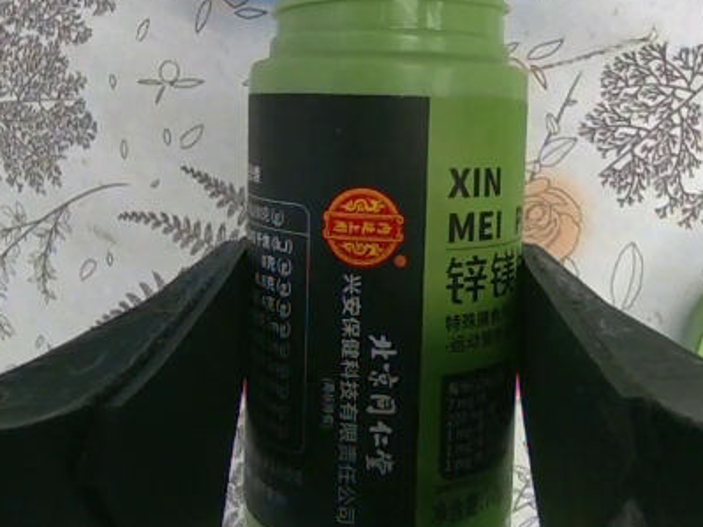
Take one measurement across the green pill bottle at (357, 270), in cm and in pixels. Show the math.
Real size ≈ 4.3 cm
Endpoints: (253, 269), (515, 273)
Size in the image = √((515 − 253)² + (273 − 269)²) = 262 px
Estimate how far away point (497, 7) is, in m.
0.123
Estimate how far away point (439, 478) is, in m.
0.117
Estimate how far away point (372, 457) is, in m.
0.114
